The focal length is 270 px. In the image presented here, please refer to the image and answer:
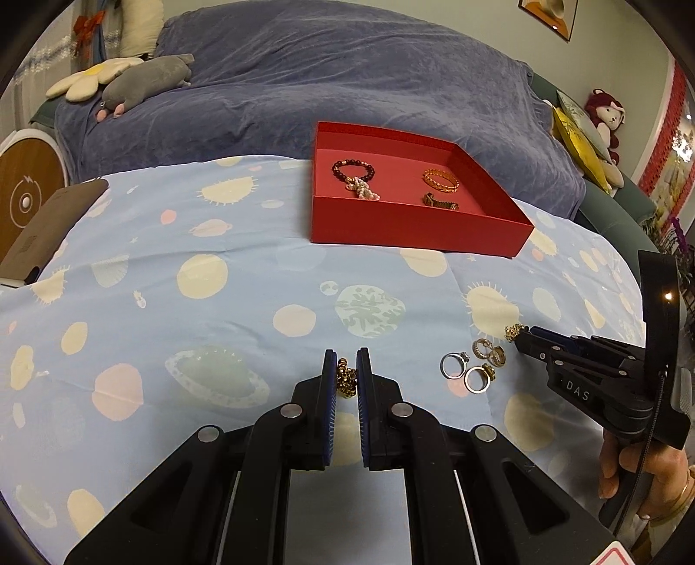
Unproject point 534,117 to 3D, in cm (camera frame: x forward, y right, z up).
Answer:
(93.6, 97.2, 92.1)

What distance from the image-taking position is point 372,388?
91mm

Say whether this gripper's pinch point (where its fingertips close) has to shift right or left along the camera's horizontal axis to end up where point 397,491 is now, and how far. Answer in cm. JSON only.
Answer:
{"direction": "right", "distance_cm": 2.8}

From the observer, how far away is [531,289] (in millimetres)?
254

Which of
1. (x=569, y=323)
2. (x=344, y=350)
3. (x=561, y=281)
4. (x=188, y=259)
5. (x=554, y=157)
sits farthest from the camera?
(x=554, y=157)

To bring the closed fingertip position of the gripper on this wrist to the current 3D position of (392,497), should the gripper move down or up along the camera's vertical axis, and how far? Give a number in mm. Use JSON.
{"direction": "down", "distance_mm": 82}

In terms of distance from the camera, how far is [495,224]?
0.23 meters

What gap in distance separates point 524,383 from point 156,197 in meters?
0.43

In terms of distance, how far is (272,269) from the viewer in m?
0.21

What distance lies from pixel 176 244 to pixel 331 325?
0.16 m

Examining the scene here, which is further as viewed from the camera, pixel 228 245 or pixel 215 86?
pixel 215 86

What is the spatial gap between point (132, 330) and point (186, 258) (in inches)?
3.10

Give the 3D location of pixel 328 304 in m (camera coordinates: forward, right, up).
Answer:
(0.197, -0.015, -0.008)

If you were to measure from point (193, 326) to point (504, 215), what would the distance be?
35.1 centimetres

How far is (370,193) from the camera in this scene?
280mm

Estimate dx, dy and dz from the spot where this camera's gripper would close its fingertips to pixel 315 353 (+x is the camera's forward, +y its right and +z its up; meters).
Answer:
(0.041, -0.022, -0.005)

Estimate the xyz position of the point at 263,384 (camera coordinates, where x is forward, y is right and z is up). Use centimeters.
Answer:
(15.2, -5.2, -5.6)

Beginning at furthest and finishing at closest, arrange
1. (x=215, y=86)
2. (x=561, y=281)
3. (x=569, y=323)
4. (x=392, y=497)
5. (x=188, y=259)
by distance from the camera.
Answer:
(x=215, y=86)
(x=561, y=281)
(x=569, y=323)
(x=188, y=259)
(x=392, y=497)

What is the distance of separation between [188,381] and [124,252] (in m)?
0.16

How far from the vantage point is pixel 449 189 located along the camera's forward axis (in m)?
0.35

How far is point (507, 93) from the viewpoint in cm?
91.0

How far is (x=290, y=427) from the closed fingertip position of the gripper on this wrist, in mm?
61

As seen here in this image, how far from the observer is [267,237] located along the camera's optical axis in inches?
9.19

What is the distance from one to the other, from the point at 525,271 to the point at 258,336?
0.29 metres

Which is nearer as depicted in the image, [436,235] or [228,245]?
[228,245]

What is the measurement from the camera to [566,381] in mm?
121

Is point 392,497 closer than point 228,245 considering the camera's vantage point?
Yes
